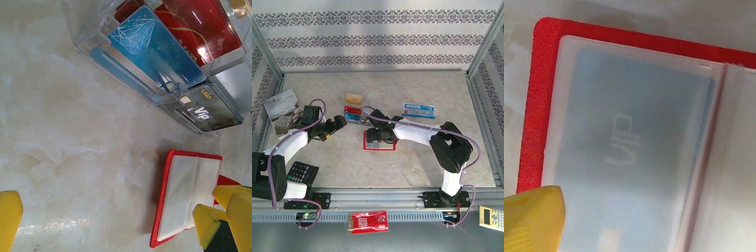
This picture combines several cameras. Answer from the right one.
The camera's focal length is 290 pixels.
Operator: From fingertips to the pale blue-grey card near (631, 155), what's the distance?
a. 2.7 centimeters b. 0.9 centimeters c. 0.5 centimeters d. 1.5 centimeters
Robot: a
